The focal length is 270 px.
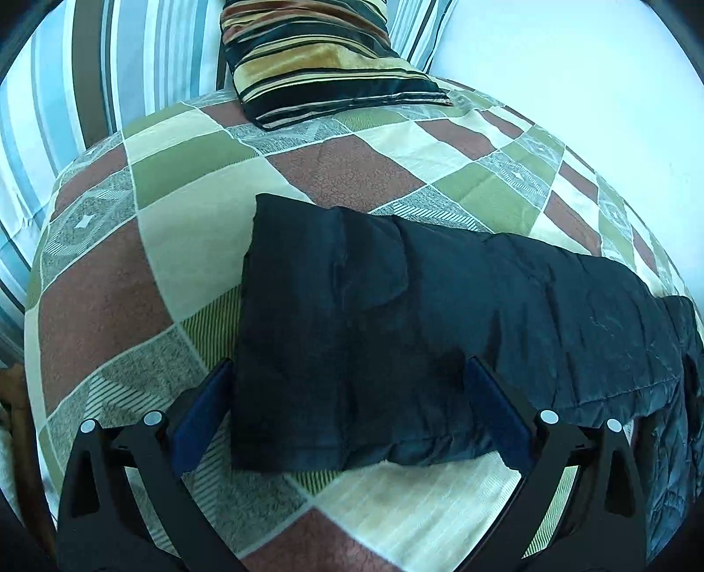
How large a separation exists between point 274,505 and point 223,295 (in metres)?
0.098

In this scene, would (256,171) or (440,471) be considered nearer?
(440,471)

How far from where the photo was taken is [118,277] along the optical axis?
113 mm

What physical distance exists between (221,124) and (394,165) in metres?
0.197

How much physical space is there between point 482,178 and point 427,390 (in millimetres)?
247

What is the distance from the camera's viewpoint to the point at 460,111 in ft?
1.299

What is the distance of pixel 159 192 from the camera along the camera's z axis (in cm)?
16.0

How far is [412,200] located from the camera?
20.3 cm

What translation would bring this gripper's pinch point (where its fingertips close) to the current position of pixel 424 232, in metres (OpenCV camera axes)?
(0.041, -0.064, 0.015)

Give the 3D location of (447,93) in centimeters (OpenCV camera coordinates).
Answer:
(21.5, -42.9, 47.1)

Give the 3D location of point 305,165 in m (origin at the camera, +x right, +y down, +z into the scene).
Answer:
(-0.038, -0.097, 0.204)

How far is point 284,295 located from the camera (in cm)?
10.7

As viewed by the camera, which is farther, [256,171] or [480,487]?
[256,171]

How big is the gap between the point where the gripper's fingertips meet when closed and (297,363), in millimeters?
40

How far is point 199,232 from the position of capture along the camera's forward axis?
14.3cm

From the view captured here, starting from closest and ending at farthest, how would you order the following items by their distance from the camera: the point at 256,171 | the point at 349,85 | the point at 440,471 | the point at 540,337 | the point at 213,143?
1. the point at 440,471
2. the point at 540,337
3. the point at 256,171
4. the point at 213,143
5. the point at 349,85

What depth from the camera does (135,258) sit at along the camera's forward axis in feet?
0.403

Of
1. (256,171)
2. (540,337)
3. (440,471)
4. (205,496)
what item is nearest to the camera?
(205,496)

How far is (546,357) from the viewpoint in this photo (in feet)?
0.374

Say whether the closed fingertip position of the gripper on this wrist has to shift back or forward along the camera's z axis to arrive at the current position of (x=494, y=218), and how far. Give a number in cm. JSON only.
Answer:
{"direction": "forward", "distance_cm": 8.3}

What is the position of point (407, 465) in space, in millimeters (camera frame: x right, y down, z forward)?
(23, 74, 92)

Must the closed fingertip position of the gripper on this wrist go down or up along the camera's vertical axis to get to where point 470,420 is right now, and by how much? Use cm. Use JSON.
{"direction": "down", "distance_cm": 2.1}

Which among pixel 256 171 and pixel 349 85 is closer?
pixel 256 171

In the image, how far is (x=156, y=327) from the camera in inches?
4.12

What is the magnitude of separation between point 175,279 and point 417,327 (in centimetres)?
12.2

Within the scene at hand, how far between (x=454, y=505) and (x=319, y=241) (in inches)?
5.38

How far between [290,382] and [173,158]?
0.750ft
